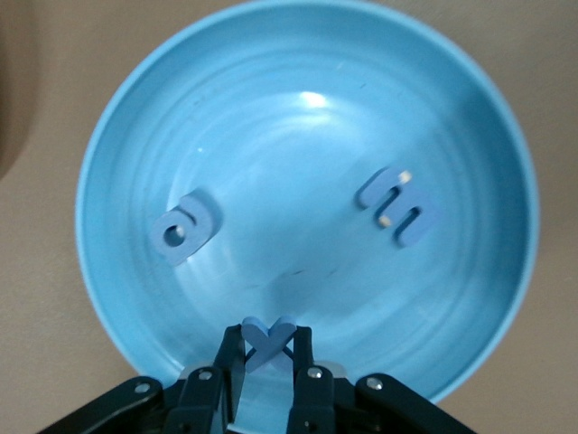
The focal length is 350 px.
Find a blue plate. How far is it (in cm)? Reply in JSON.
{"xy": [135, 136], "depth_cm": 15.5}
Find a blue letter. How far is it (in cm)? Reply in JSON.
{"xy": [267, 338], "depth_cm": 15.4}
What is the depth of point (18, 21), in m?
0.16
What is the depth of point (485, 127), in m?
0.15
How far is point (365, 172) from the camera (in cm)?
16.6
